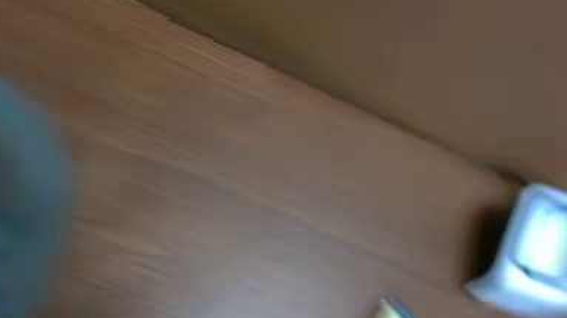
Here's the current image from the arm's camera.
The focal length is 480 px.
<question>Along the viewing direction, how far away is the spot at column 371, row 251? I need it in mm.</question>
<answer>553</answer>
<question>Tell me the distance between the camera and the spot at column 429, row 317. I need it in mm.</question>
<answer>546</answer>
<question>The spot at column 230, row 153 is less than 1000 mm from camera, true?</question>
<answer>yes</answer>
<question>Estimate depth: the spot at column 393, row 265. I need it in mm.</question>
<answer>555</answer>
<question>Report the depth value at the spot at column 178, row 84. I need it in mm.</question>
<answer>551</answer>
<question>What's the camera depth reading for the spot at column 208, row 209? I need it in mm.</question>
<answer>511</answer>
<question>Find the real distance, not the image one, between the spot at column 178, row 84 and the spot at column 230, row 153. I need it in mm.</question>
<answer>102</answer>
<question>i need the depth for the spot at column 526, row 256
I need it in mm.</question>
<answer>526</answer>
